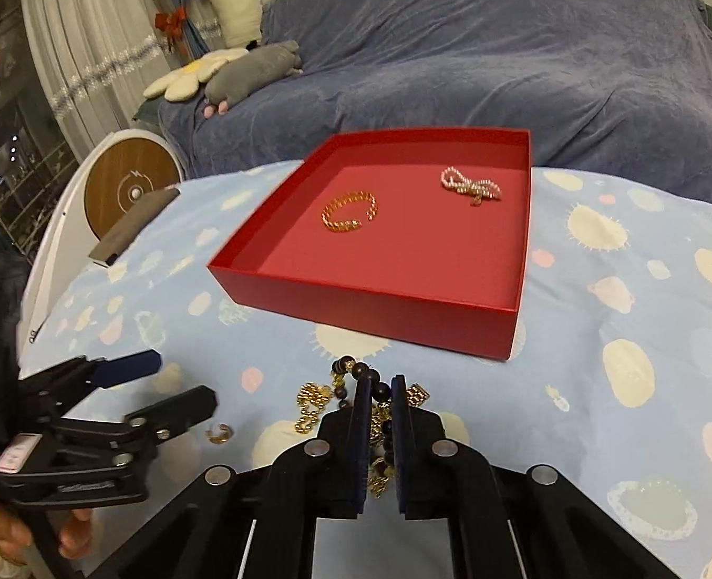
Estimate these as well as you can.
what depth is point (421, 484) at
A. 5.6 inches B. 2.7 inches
B

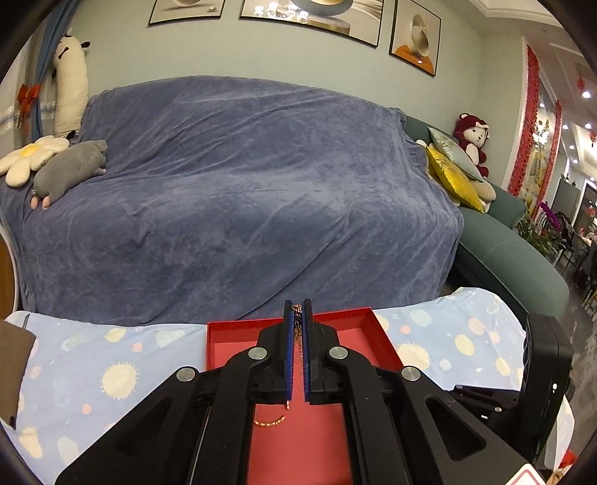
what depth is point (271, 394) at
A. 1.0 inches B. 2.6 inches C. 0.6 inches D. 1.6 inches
B

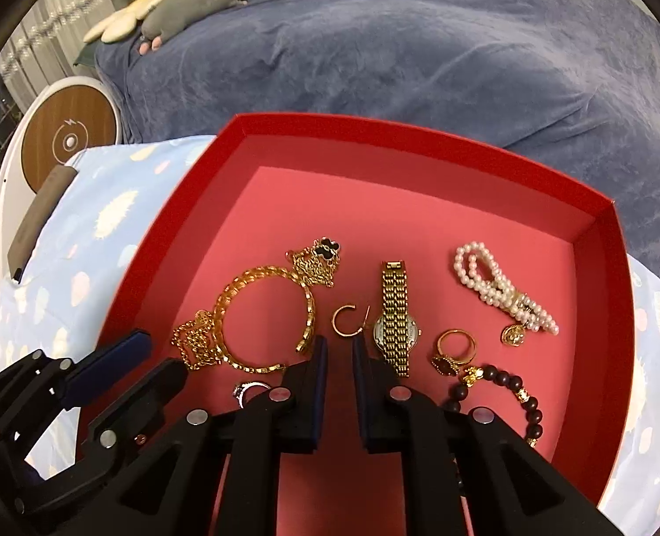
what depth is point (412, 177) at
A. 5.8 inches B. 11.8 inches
A

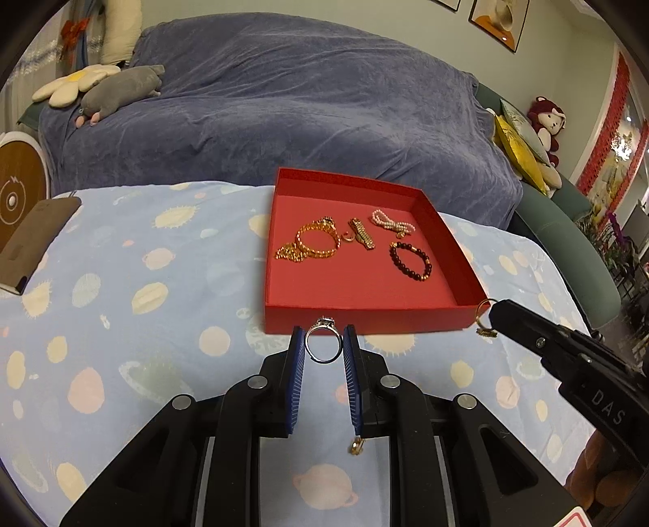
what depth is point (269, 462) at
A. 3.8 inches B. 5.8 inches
B

